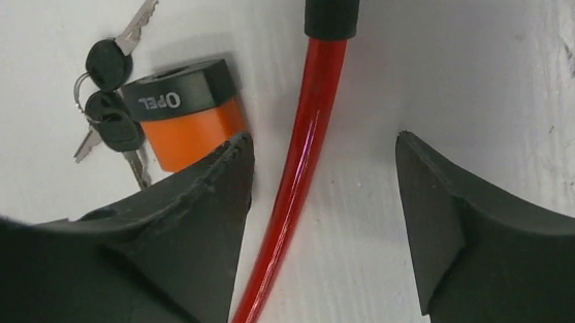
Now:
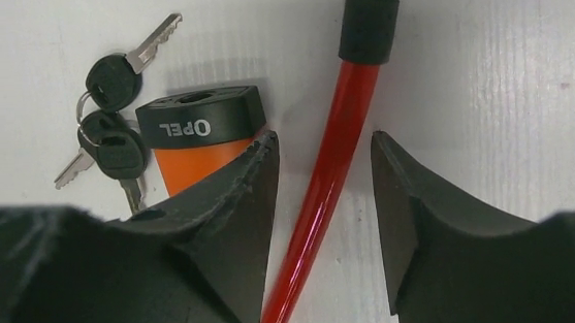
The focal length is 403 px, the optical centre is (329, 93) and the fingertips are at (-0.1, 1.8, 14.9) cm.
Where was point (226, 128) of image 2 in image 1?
[195, 99]
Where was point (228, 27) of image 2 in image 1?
[203, 5]
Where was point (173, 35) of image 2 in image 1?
[153, 17]
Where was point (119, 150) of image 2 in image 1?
[117, 125]
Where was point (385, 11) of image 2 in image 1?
out of view
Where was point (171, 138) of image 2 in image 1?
[149, 111]
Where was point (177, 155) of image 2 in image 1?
[159, 126]
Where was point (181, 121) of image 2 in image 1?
[155, 95]
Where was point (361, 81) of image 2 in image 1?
[329, 55]
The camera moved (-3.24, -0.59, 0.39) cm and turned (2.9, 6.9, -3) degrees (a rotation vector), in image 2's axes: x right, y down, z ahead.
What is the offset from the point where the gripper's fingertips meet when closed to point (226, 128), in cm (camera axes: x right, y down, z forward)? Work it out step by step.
In image 1: (195, 99)
Lens distortion: small
With the camera's turn undone = (195, 99) rotated by (-2.9, -6.9, 3) degrees = (138, 112)
Parallax in x = 138 - 226 = -88 px
Pixels from centre = 138 - 329 = -191 px
Depth = (focal length × move right - pixels from centre × move ahead) / parallax = (403 × (-3.24) - (-191) × 0.39) / (-88) = (-1305.72 - (-74.49)) / (-88) = -1231.23 / (-88) = 14.0 cm
Right of the camera = (x - centre x) × depth / focal length = (226 - 329) × 14.0 / 403 = -3.6 cm
Down from the camera = (y - centre y) × depth / focal length = (128 - 93) × 14.0 / 403 = 1.2 cm
Offset = (right, down, depth) - fingertips = (-3.6, 1.2, 14.0) - (-0.1, 1.8, 14.9) = (-3.5, -0.6, -0.9) cm
Would closing now pinch that exact spot? maybe
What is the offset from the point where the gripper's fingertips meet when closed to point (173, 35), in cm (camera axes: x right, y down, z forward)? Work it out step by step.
In image 1: (153, 17)
Lens distortion: small
With the camera's turn undone = (153, 17) rotated by (-2.9, -6.9, 3) degrees = (98, 23)
Parallax in x = 98 - 173 = -75 px
Pixels from centre = 98 - 329 = -231 px
Depth = (focal length × move right - pixels from centre × move ahead) / parallax = (403 × (-3.24) - (-231) × 0.39) / (-75) = (-1305.72 - (-90.09)) / (-75) = -1215.63 / (-75) = 16.2 cm
Right of the camera = (x - centre x) × depth / focal length = (173 - 329) × 16.2 / 403 = -6.3 cm
Down from the camera = (y - centre y) × depth / focal length = (35 - 93) × 16.2 / 403 = -2.3 cm
Offset = (right, down, depth) - fingertips = (-6.3, -2.3, 16.2) - (-0.1, 1.8, 14.9) = (-6.2, -4.1, 1.3) cm
Would closing now pinch that exact spot? no
